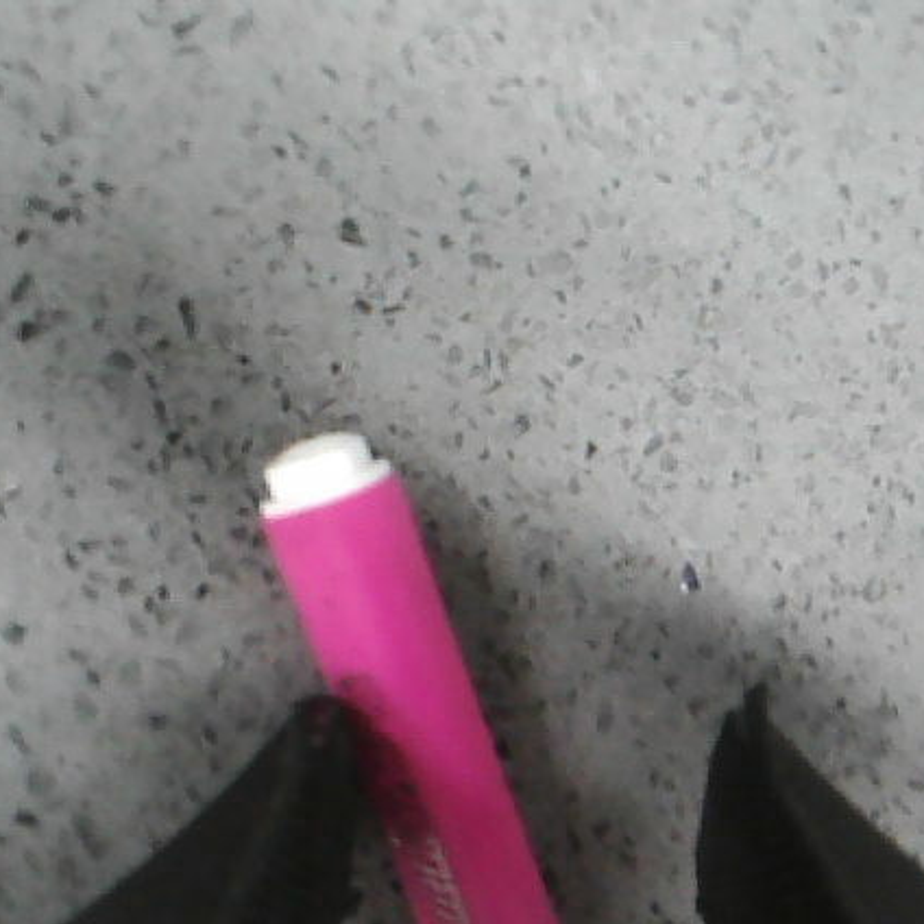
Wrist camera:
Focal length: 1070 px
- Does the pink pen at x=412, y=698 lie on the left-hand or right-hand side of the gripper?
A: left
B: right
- A
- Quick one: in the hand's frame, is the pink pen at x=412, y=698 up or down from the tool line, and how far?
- 8 mm up
